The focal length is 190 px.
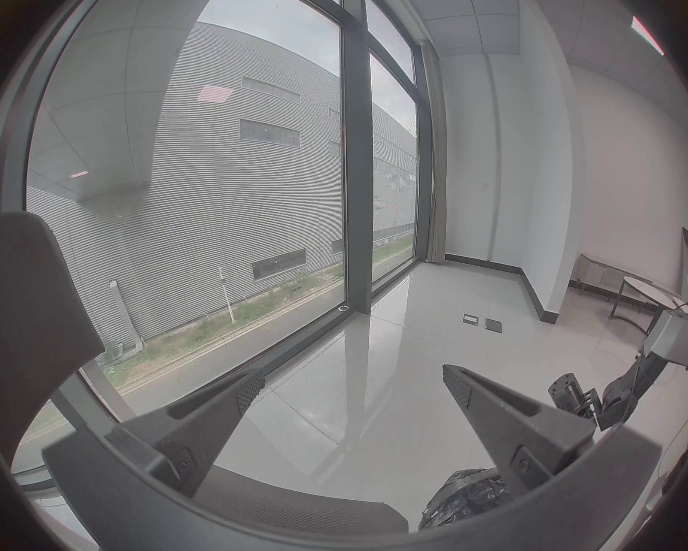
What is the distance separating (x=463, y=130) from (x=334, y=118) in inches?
80.36

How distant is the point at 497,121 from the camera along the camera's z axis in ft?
5.136

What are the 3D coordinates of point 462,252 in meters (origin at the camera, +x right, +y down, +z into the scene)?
(1.642, -0.315, 2.420)

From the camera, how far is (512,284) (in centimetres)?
173.1

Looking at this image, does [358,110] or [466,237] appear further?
[466,237]

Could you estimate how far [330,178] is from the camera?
41.18 inches

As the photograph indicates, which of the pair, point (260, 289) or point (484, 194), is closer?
point (260, 289)

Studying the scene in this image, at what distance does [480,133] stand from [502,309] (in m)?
2.142

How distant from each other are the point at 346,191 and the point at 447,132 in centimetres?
207.4

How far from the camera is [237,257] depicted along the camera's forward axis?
721mm

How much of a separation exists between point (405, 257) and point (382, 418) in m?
1.889

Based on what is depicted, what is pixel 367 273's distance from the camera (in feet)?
4.069

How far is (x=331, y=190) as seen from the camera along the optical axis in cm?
107.2

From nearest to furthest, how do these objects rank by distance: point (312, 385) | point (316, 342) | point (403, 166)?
1. point (312, 385)
2. point (316, 342)
3. point (403, 166)

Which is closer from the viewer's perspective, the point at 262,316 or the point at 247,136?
the point at 247,136

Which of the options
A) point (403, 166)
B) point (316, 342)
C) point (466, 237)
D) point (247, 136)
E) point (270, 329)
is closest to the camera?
point (247, 136)

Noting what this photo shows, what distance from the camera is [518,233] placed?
190.7 centimetres

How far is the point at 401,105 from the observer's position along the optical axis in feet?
5.012

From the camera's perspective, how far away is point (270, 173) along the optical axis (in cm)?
75.2

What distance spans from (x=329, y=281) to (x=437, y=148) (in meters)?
2.083

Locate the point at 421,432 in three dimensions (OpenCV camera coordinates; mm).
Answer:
(278, 571, 556)

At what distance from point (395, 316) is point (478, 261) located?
72.79 inches

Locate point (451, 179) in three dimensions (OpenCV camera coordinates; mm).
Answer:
(1413, -1261, 2191)
